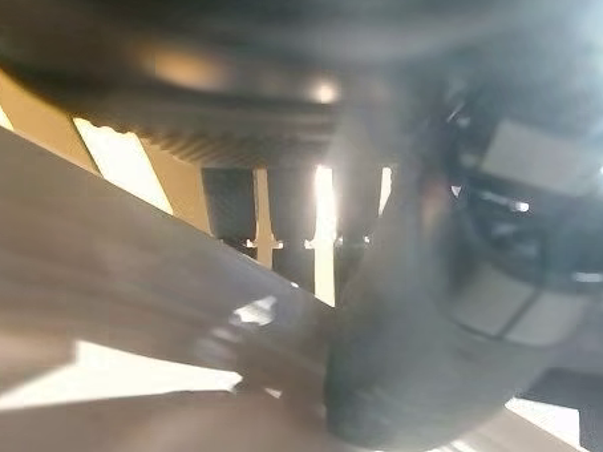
Prompt: please estimate depth for the spot at pixel x=43, y=221
[m] Round it.
Response: 0.10 metres.

Prompt: Depth comparison between the spot at pixel x=419, y=61 and the spot at pixel x=183, y=355: which is farther?
Response: The spot at pixel x=183, y=355.

Prompt: Estimate the true distance between the spot at pixel x=219, y=342 and the spot at pixel x=172, y=103. [m] Round it.
Response: 0.06 metres.

Prompt: The spot at pixel x=219, y=342 or the spot at pixel x=172, y=103: which one is farther away from the camera?
Response: The spot at pixel x=219, y=342.

Prompt: What is the direct line distance between the spot at pixel x=43, y=221 and the spot at pixel x=419, y=61, in m? Round it.
Response: 0.09 metres.

